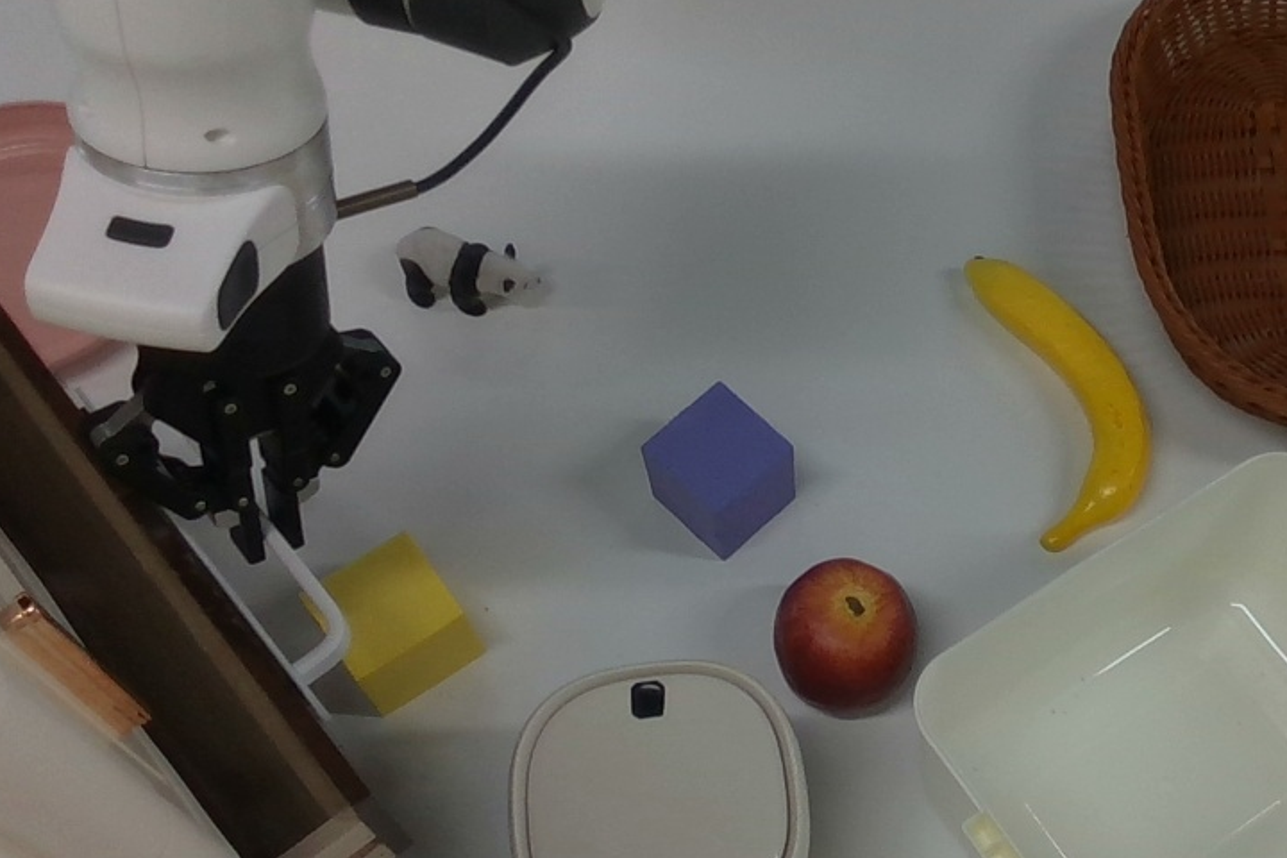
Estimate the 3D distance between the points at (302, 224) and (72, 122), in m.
0.082
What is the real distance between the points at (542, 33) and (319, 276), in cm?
13.3
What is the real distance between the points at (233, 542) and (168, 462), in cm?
5.1
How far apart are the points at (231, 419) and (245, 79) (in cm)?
16.8
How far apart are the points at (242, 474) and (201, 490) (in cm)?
1.8
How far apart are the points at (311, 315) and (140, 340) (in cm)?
9.4
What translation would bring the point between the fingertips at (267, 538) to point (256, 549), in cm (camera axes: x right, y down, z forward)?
0.1, 0.5, -1.6
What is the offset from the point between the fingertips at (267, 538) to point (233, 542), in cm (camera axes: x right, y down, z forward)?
-0.7, 0.2, -2.2
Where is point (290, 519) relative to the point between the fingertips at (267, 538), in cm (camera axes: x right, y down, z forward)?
1.6, -0.9, -1.4
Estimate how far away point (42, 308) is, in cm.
53.9
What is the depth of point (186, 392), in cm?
64.2
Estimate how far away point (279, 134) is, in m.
0.556
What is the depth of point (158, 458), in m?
0.665
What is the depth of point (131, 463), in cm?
64.7
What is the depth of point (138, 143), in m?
0.540
